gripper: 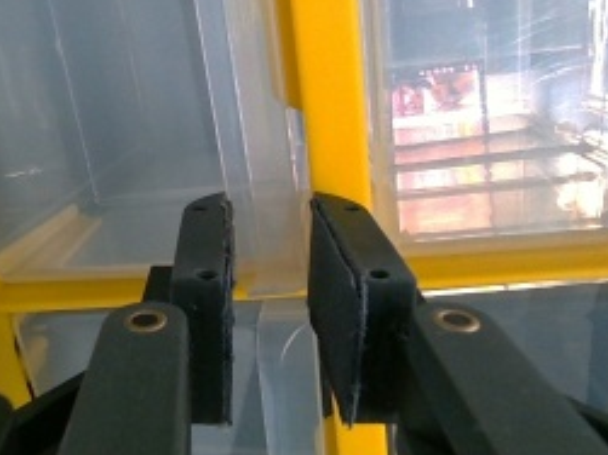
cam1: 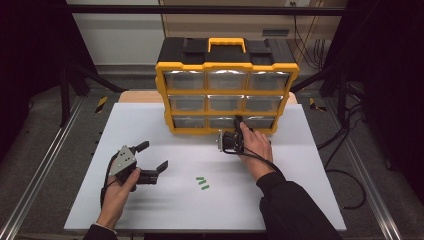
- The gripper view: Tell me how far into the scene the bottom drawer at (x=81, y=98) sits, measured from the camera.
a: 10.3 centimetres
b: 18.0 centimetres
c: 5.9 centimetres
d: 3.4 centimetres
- a
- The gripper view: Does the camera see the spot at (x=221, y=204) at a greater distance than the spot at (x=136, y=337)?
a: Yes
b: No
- a
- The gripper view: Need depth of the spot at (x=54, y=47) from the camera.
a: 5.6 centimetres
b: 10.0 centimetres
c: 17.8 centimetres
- b
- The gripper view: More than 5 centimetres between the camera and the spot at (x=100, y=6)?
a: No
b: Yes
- b
